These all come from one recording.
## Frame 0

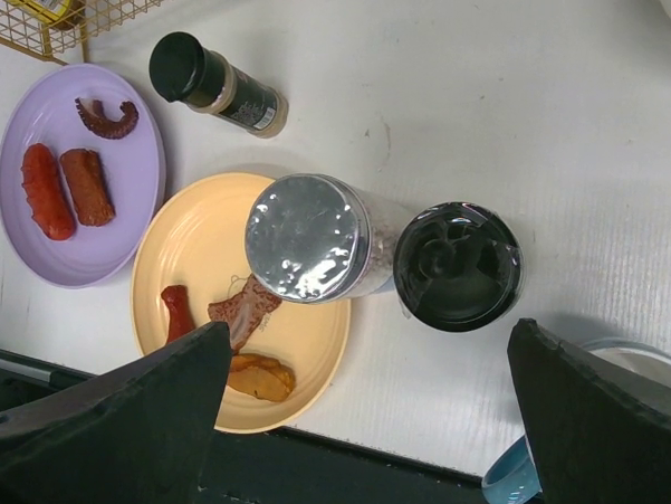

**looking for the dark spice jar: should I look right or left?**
left

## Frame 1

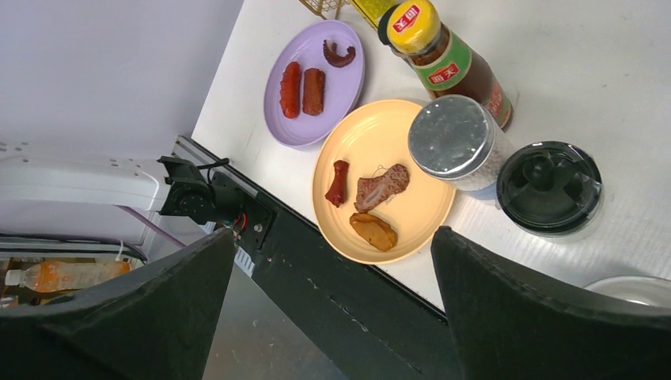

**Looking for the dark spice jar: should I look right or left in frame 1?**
right

